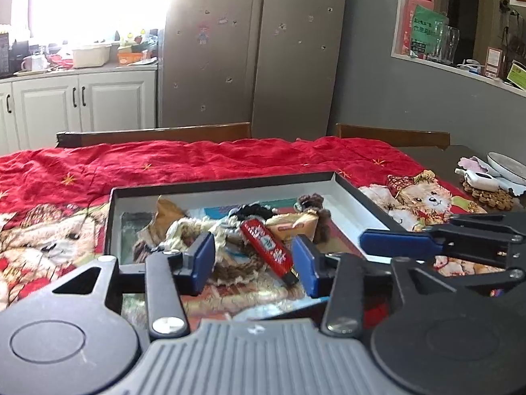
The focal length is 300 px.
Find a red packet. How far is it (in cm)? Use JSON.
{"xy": [267, 245], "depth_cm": 28.6}
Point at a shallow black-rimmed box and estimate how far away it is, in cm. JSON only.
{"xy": [220, 185], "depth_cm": 38.5}
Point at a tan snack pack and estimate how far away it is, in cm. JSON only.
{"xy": [293, 223], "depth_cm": 30.9}
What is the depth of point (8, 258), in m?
0.238
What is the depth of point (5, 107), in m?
1.261
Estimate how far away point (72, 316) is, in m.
0.054
